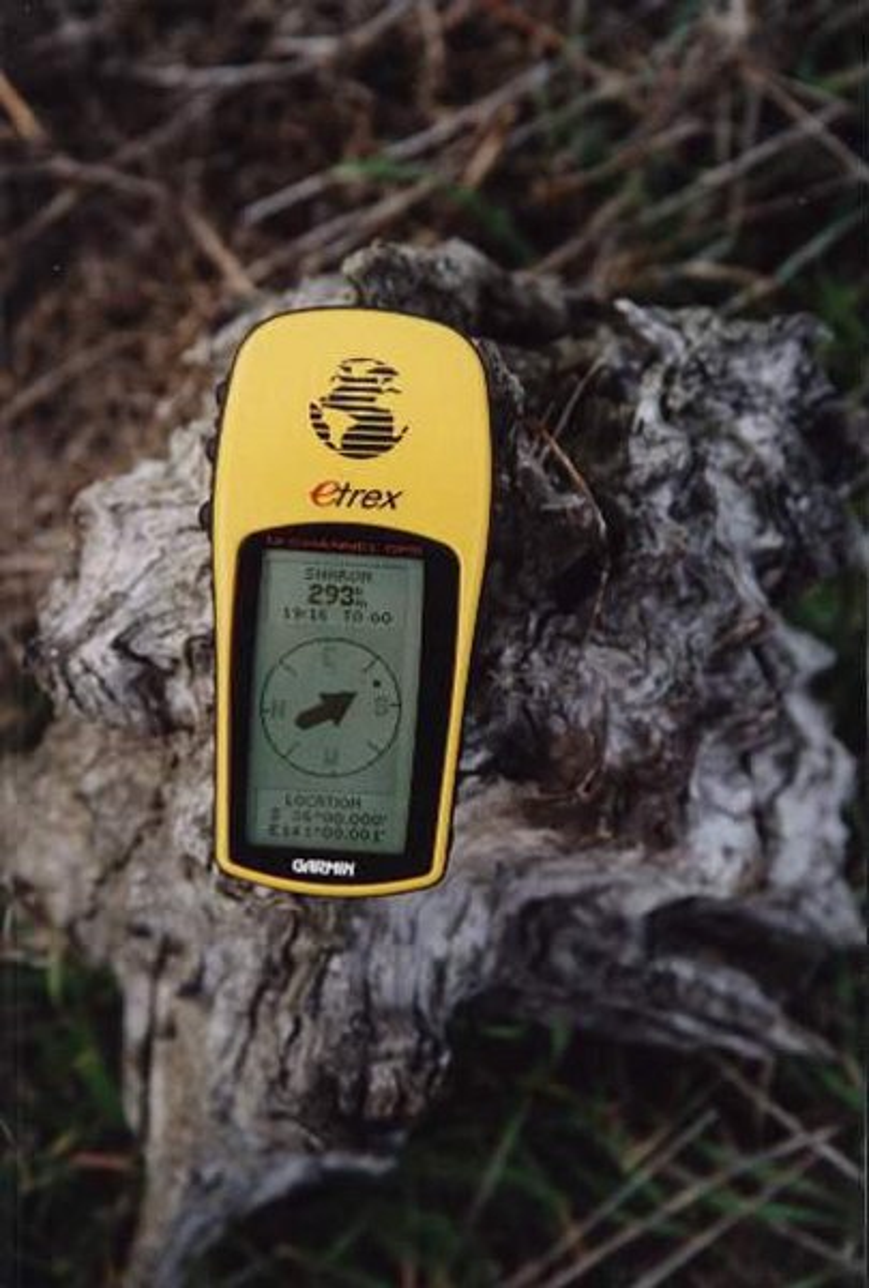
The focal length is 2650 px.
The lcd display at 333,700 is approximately 3 centimetres in width.
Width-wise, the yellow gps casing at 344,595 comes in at 5 centimetres.
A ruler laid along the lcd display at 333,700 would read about 6 centimetres.
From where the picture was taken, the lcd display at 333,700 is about 51 centimetres away.
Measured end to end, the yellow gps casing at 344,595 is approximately 11 centimetres.
